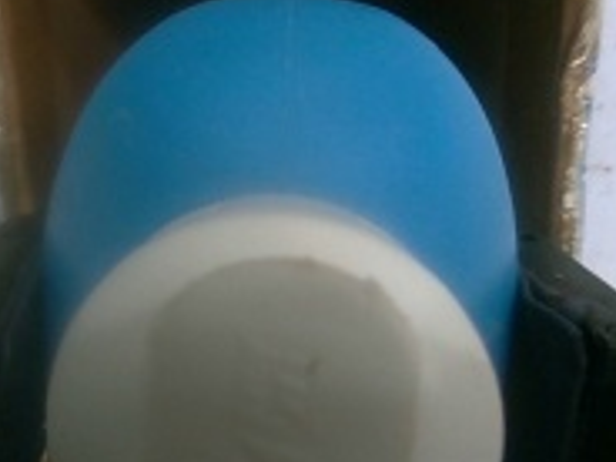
Say the depth of the surface at (544, 440). Measure in centimeters. Round it. 9 centimetres
Distance of the surface at (215, 286) from the lens (centimeters)? Round it. 6 centimetres
The surface at (292, 343) further away than the surface at (547, 55)? no
Estimate the distance from the camera to the surface at (594, 215). Measure in centimeters. Round it. 29 centimetres
how far away is the surface at (292, 343) from the surface at (544, 440)
Measure in centimeters. Round it. 4 centimetres
Need the farther of the surface at (329, 436) and the surface at (45, 115) from the camera. the surface at (45, 115)
In three-dimensional space, how far apart are the surface at (45, 115) and the surface at (594, 215) (centimeters)? Round it. 22 centimetres
How long would a straight line from the surface at (547, 55) to the surface at (215, 286) be (centimeters)? Round it. 8 centimetres
